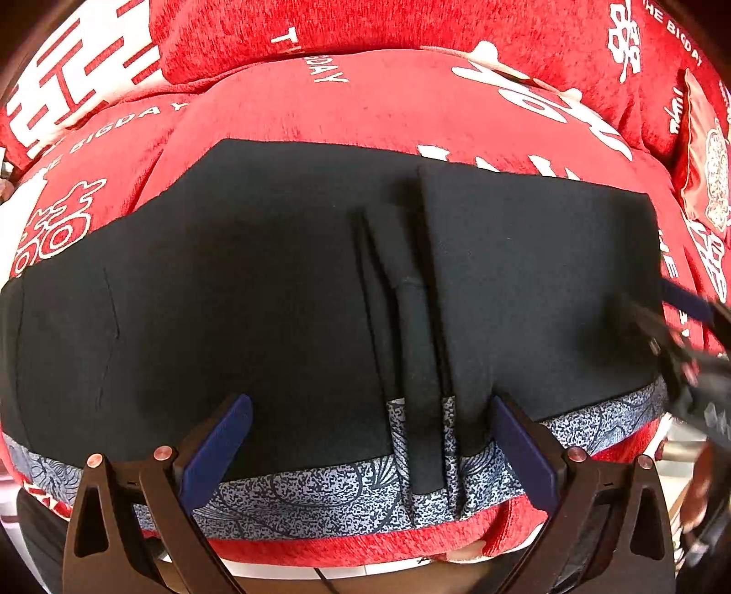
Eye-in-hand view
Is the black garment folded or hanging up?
It is partly folded and lying on the red fabric, not hanging up.

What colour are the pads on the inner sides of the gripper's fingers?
Dark blue.

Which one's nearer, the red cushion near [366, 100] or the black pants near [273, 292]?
the black pants

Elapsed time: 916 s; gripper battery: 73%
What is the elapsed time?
916 s.

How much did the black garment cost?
The photo can't show that.

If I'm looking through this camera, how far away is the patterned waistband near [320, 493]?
9.9 centimetres

